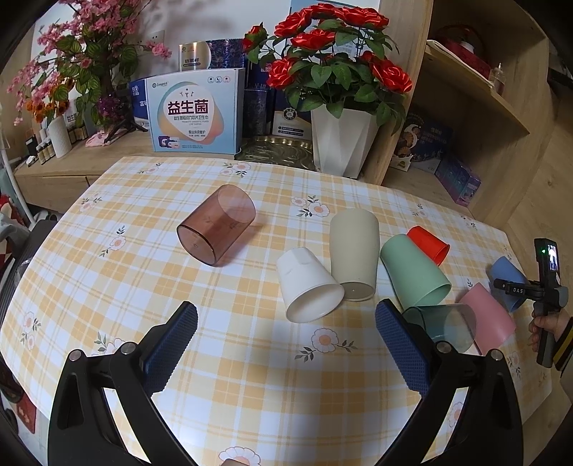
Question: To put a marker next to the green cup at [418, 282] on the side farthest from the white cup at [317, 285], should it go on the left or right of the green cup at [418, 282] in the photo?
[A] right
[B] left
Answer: A

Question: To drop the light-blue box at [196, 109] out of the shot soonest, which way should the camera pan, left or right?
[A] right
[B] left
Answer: A

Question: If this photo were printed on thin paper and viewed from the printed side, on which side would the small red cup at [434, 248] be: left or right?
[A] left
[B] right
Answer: B

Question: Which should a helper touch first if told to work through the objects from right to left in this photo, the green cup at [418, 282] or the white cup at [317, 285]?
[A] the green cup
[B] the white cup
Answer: A

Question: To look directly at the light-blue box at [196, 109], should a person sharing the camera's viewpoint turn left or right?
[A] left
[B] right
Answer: A

